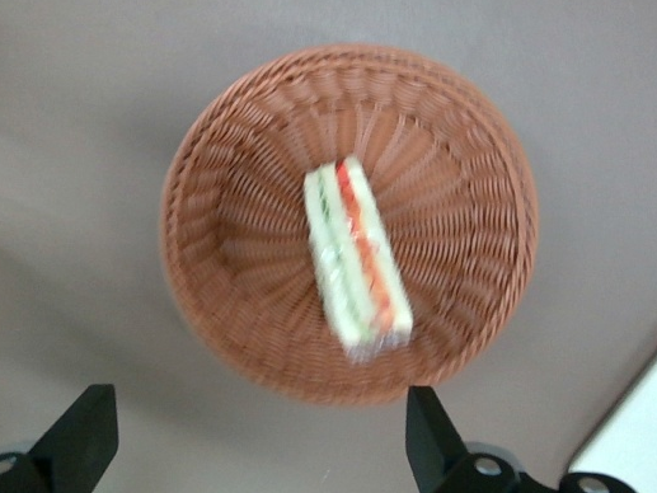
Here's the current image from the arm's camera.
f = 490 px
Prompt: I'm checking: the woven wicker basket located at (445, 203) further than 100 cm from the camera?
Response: no

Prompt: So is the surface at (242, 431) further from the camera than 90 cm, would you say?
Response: no

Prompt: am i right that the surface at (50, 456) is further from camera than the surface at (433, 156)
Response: no

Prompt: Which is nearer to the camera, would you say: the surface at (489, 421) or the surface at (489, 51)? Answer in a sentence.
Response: Out of the surface at (489, 421) and the surface at (489, 51), closest to the camera is the surface at (489, 51).

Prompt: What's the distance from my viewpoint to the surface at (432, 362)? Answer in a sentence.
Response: The surface at (432, 362) appears at a camera distance of 42.7 cm.

